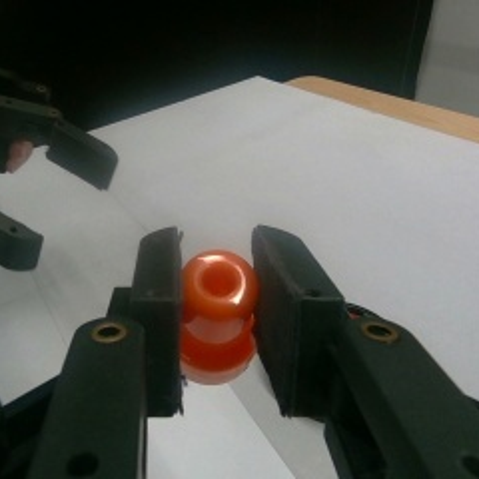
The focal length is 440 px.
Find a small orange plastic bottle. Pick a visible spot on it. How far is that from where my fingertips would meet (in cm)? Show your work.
Where the fingertips would meet: at (213, 264), depth ≈ 11.2 cm
Small orange plastic bottle: at (218, 276), depth ≈ 9.7 cm
Forward = object depth - fingertip depth = 9.7 - 11.2 = -1.5 cm
Right of the fingertips ≈ 0.0 cm
Down from the fingertips ≈ 0.2 cm
Straight-line distance = sqrt(forward^2 + right^2 + down^2) = sqrt((-1.5)^2 + 0.0^2 + 0.2^2) = 1.5 cm
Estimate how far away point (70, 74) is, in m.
0.749
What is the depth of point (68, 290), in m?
0.299
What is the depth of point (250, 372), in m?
0.228
